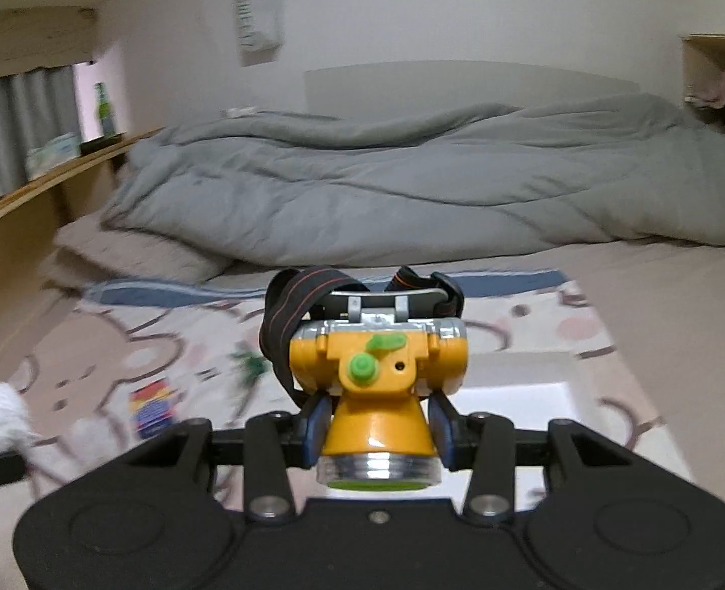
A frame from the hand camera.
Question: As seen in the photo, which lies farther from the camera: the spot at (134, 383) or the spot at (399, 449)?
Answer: The spot at (134, 383).

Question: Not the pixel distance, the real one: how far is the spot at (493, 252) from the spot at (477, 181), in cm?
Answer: 15.3 cm.

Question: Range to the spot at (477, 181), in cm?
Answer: 71.6 cm.

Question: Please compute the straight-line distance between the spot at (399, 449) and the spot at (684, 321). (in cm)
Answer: 61.6 cm.

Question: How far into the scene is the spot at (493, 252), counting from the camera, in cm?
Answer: 69.9 cm.

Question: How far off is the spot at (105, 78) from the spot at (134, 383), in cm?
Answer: 135.0 cm.

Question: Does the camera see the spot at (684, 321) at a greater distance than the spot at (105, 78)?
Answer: No.

